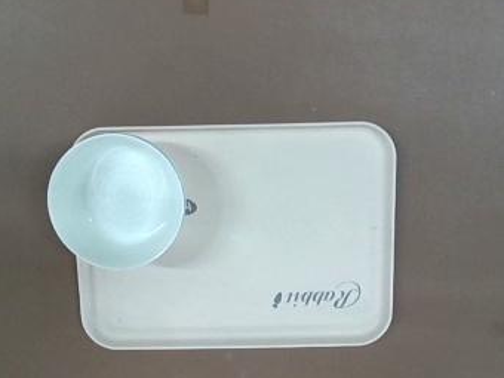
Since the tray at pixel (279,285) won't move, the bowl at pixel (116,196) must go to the right in the image to meet it.
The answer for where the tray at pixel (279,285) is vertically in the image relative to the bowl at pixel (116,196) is down.
